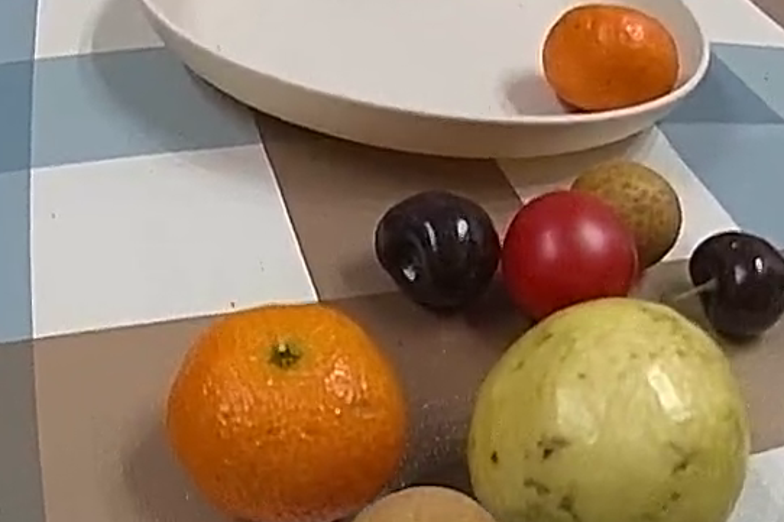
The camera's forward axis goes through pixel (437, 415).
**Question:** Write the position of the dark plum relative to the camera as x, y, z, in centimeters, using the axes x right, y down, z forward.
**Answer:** (0.5, -2.6, 22.5)

